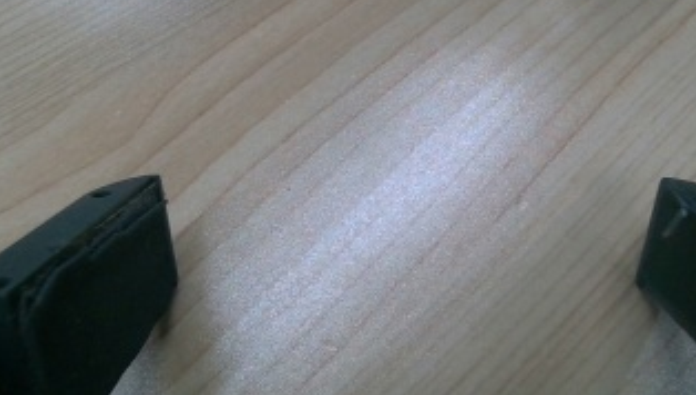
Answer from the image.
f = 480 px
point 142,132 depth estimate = 4.4 inches
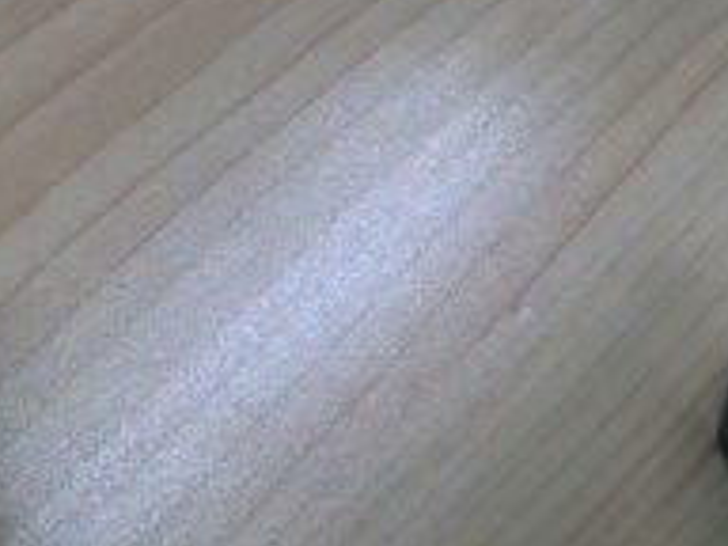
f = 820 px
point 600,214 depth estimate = 4.5 inches
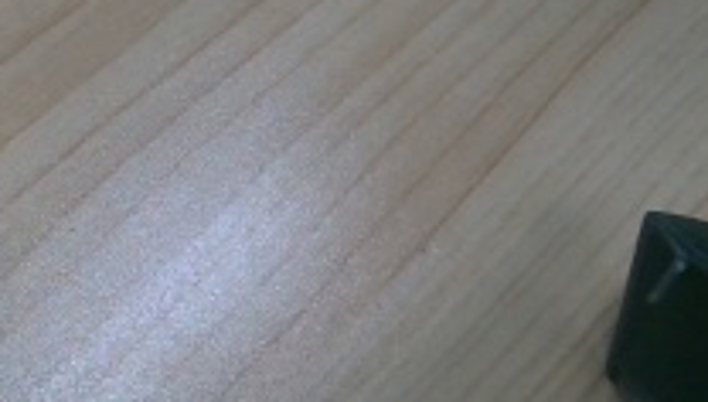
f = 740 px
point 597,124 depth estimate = 4.8 inches
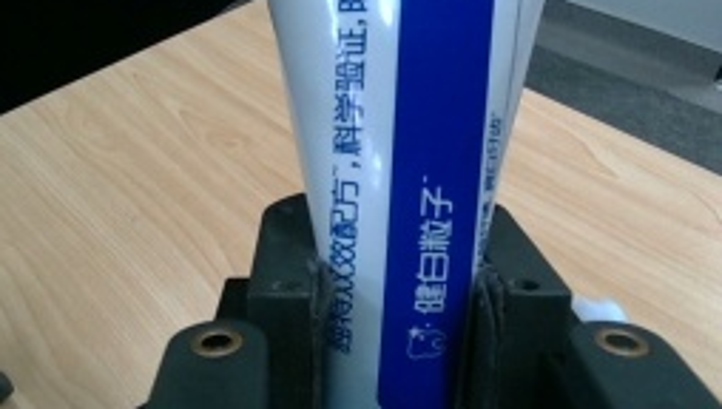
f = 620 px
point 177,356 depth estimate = 2.7 inches
